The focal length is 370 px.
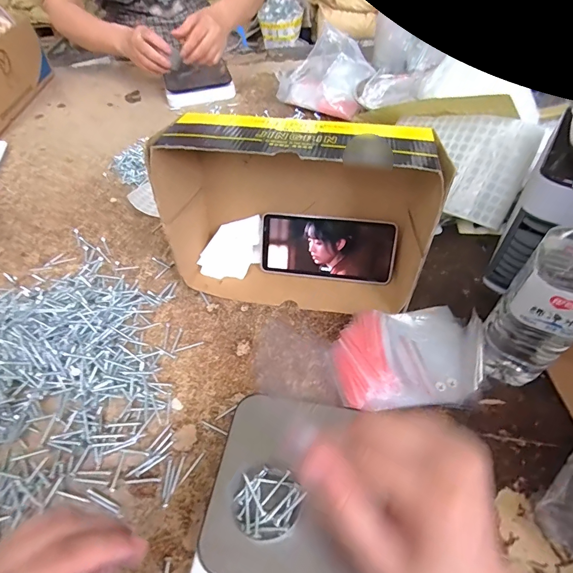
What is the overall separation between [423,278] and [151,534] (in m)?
0.40

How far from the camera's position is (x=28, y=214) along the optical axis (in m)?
0.59

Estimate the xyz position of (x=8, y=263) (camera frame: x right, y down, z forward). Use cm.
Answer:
(-39.0, -3.2, 52.0)

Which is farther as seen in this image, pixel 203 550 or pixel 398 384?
pixel 398 384

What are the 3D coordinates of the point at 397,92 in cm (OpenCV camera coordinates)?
(20.4, -35.9, 68.6)

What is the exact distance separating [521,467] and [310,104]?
0.71 metres

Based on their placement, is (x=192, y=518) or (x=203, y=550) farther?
(x=192, y=518)

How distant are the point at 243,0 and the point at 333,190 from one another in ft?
2.25

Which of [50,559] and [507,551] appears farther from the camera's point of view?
[507,551]

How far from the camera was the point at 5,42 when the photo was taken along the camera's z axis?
2.411 feet

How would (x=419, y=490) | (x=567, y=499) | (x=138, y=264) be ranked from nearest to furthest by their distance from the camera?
(x=419, y=490), (x=567, y=499), (x=138, y=264)

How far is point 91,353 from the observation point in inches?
15.61

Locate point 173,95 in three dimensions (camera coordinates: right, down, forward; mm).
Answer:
(-242, -411, 799)

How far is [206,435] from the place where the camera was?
361 mm

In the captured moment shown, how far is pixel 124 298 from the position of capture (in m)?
0.46

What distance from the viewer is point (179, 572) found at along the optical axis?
294 millimetres

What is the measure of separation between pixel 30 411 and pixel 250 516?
255 millimetres

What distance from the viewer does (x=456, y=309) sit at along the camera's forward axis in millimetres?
440

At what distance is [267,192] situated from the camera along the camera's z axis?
46.1 cm

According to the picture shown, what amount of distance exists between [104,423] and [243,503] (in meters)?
0.17

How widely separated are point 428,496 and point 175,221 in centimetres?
35.8

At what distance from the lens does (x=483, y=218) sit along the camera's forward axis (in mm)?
501

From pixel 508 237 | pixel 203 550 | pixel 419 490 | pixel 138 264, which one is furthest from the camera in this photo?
pixel 138 264
